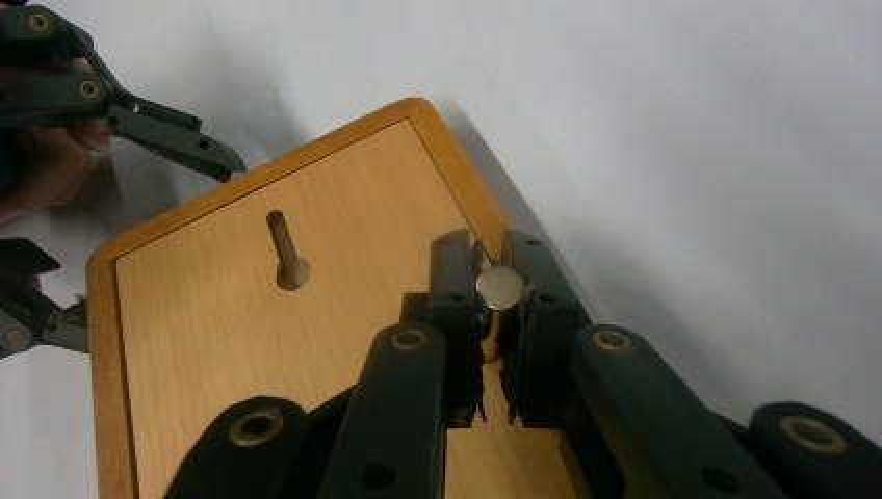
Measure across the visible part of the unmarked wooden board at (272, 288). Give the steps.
True size ≈ 12.1 cm
Endpoints: (93, 393), (473, 172)
Apparent size = √((473 - 93)² + (393 - 172)²) = 440 px
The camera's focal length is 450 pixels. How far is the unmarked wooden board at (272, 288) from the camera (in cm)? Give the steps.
Depth = focal length · true size / apparent size = 450 · 12.1 / 440 = 12.4 cm
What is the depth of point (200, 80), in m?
0.233
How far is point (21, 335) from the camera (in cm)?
14.7
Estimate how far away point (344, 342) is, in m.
0.101
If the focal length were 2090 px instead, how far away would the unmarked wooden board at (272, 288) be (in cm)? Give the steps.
Depth = focal length · true size / apparent size = 2090 · 12.1 / 440 = 57.5 cm
